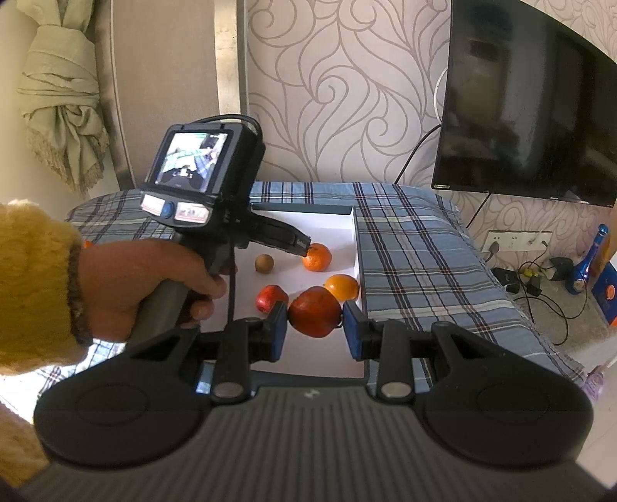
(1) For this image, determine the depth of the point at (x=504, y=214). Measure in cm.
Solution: Approximately 77.8 cm.
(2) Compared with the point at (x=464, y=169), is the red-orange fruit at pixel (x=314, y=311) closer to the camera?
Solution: Yes.
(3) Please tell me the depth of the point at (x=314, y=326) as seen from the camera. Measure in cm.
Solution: Approximately 13.0 cm.
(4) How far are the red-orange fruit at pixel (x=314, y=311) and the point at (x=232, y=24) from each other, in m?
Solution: Approximately 0.596 m.
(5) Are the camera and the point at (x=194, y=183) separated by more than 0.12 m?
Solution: Yes.
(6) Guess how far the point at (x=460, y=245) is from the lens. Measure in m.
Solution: Approximately 0.432 m.
